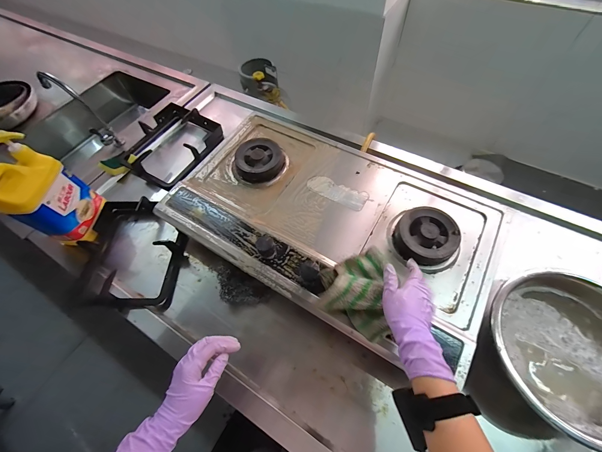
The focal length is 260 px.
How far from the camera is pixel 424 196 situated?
0.63 m

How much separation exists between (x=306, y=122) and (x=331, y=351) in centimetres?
158.8

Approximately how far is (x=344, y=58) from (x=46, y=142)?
5.080ft

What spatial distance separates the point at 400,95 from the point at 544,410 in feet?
6.10

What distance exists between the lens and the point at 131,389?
1441 millimetres

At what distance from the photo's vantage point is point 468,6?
1383 millimetres

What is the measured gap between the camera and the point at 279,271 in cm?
55.1

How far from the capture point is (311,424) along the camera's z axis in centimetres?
71.2

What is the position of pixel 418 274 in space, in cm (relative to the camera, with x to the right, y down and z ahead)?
(20.3, 8.4, 44.9)

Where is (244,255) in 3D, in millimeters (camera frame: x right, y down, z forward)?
(-123, 66, 572)

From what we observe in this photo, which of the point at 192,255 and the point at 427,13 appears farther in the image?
the point at 427,13

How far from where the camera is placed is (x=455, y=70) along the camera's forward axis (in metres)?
1.61

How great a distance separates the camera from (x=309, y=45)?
150.8cm

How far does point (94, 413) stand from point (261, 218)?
61.26 inches

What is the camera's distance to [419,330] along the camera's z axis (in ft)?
1.21

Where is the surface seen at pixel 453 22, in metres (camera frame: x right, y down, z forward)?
(0.848, -1.135, 1.449)

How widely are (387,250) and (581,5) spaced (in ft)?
5.36

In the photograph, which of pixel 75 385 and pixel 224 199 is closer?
pixel 224 199

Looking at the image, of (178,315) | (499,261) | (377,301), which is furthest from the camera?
(178,315)

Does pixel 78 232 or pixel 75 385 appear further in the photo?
pixel 75 385

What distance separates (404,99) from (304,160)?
4.919 ft

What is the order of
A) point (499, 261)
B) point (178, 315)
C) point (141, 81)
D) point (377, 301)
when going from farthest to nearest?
point (141, 81), point (178, 315), point (499, 261), point (377, 301)

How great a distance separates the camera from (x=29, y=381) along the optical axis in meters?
1.31
